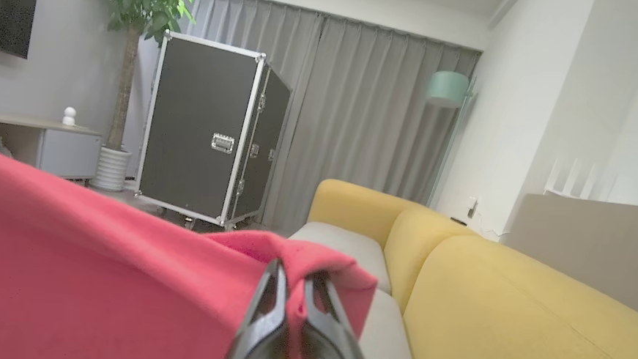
**Question:** Measure the straight-line distance from the low cabinet @ (42, 146) to the spot at pixel (601, 211). Measure in metres. Answer in JSON.
**Answer:** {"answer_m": 2.77}

**Question:** Does this frame include the yellow sofa? Answer in JSON.
**Answer:** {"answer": true}

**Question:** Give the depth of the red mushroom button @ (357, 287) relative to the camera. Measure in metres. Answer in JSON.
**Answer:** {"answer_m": null}

